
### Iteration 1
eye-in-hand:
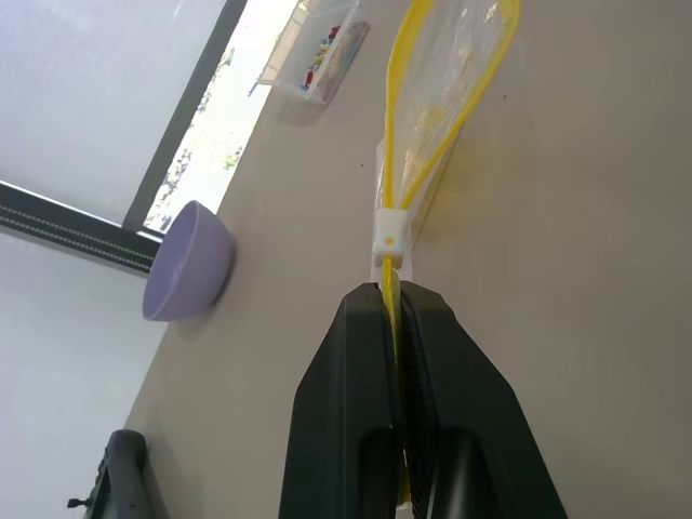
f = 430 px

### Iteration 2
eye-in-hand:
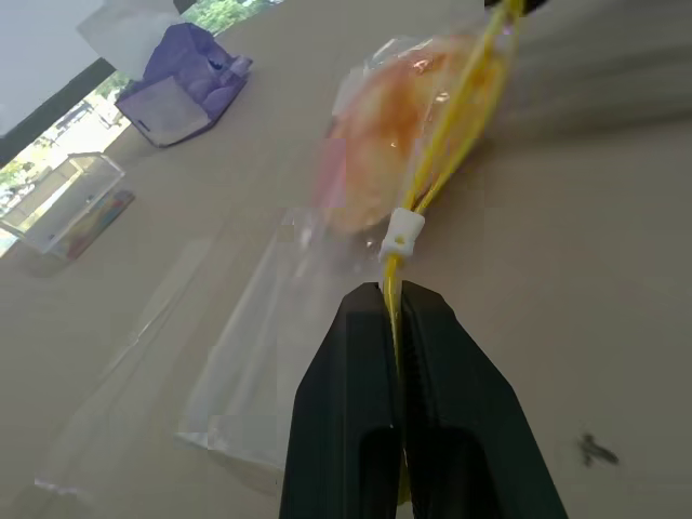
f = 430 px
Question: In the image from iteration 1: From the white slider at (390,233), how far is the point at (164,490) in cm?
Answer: Looks like 39.0 centimetres.

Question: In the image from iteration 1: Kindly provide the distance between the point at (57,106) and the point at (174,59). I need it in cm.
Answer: Looks like 18.4 centimetres.

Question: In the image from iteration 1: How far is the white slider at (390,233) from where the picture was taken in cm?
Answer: 9.6 centimetres, roughly.

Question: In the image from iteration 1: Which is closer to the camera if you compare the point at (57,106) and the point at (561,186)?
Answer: Should be the point at (561,186).

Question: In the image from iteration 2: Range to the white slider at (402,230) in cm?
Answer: Roughly 10.1 centimetres from the viewpoint.

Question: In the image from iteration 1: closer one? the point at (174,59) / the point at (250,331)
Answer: The point at (250,331) is closest.

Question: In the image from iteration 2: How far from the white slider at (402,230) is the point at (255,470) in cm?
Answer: It's about 9.9 centimetres.

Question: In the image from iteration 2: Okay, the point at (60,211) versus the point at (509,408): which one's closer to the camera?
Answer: It's the point at (509,408).

